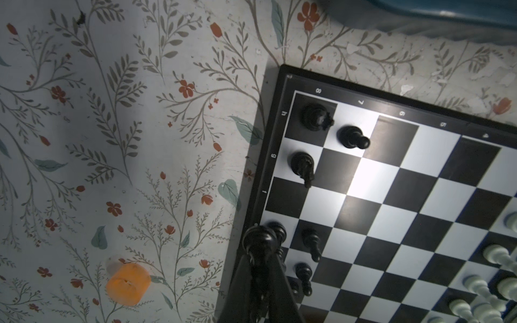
| true width of the small black pawn at [350, 137] | 15 mm. |
| depth to the small black pawn at [350, 137] | 130 mm. |
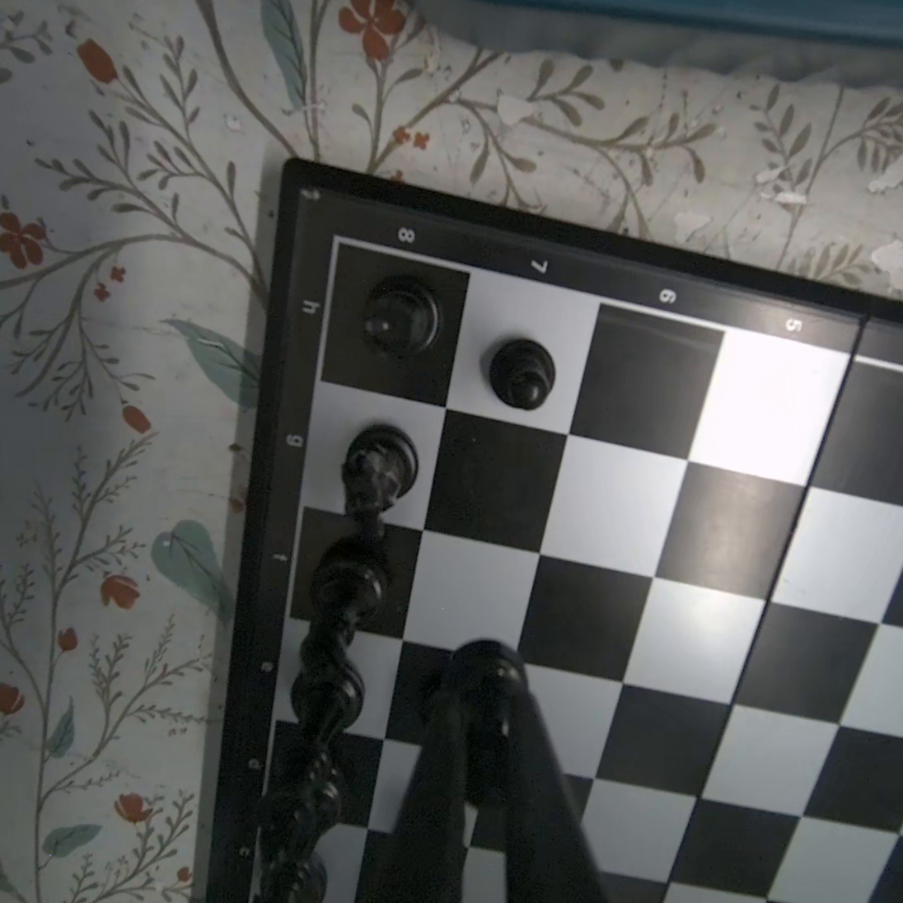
| true width of the black pawn at [522, 362] | 15 mm. |
| depth to the board | 147 mm. |
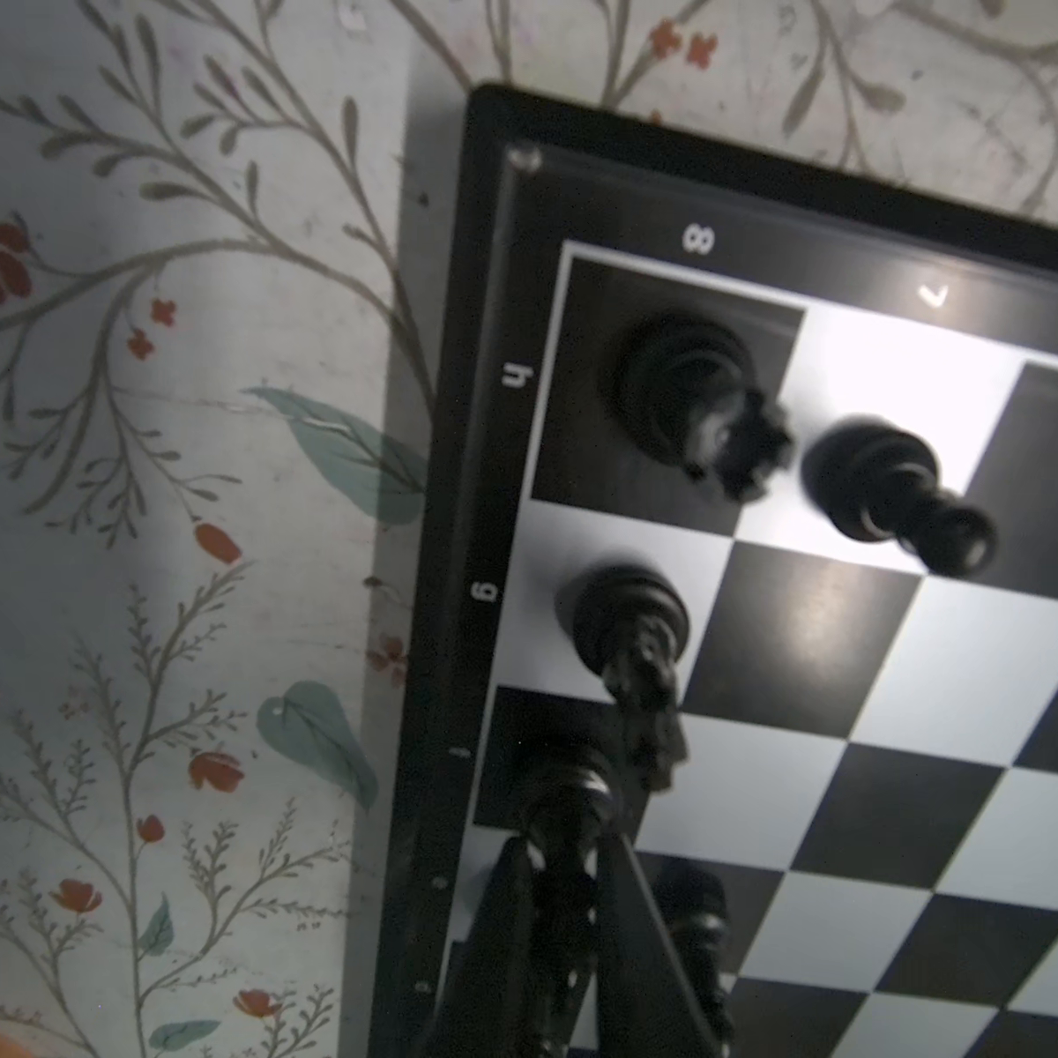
| depth to the small black pawn at [870, 468] | 81 mm. |
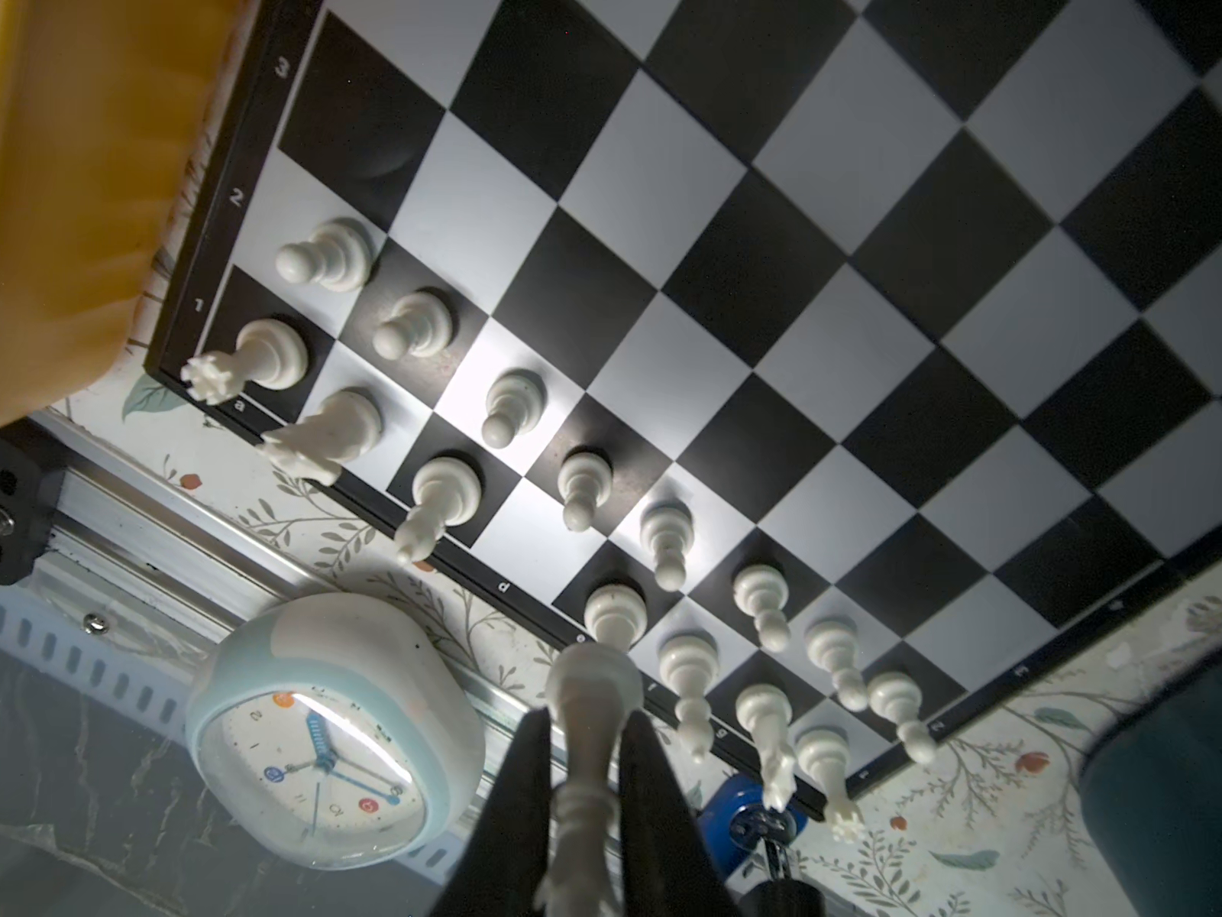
| depth to the square chessboard | 123 mm. |
